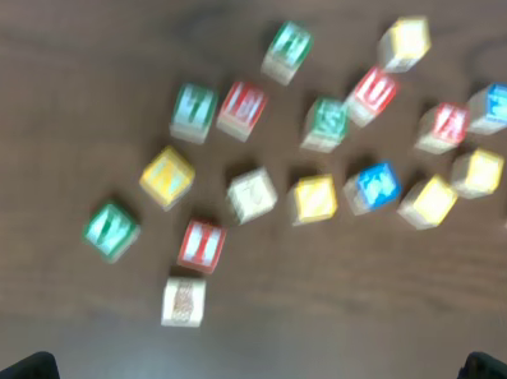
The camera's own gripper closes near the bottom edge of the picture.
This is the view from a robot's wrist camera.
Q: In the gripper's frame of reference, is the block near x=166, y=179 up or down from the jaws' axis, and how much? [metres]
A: Move the gripper 0.036 metres down.
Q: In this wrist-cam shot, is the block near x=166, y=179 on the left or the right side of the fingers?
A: Easy: left.
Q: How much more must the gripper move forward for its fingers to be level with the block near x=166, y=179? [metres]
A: Looks like 0.239 metres.
